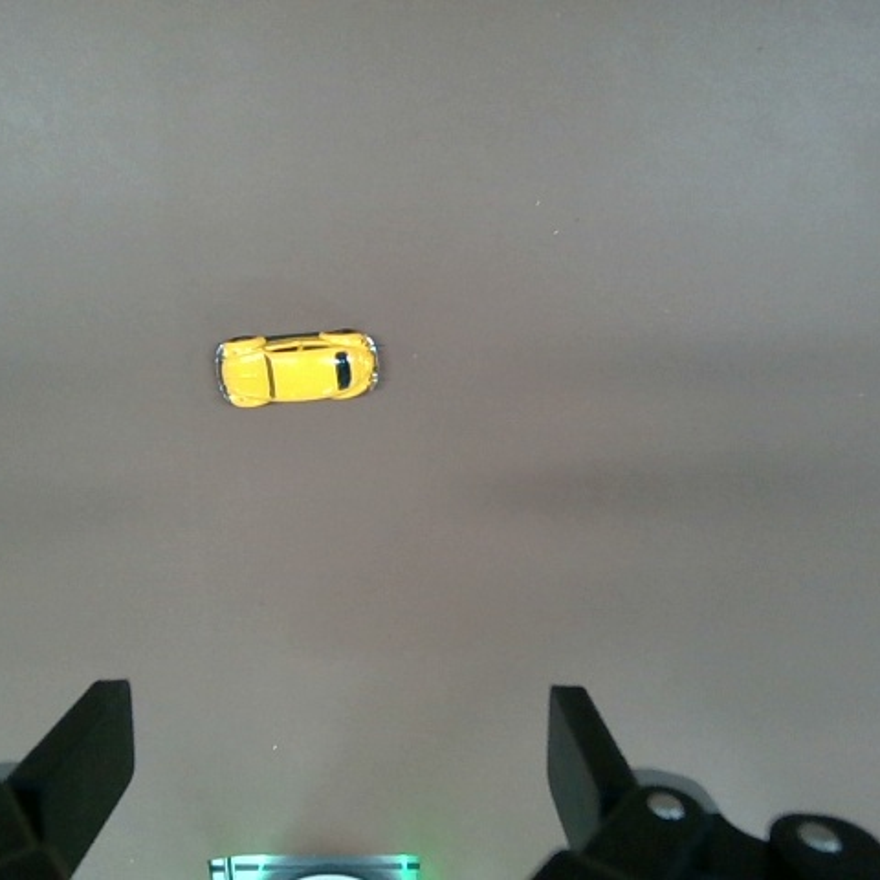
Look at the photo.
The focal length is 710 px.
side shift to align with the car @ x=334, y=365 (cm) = left 2.5
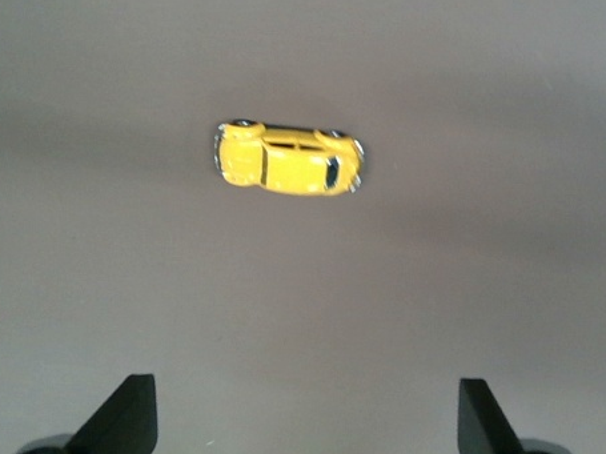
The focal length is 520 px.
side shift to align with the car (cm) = left 3.4
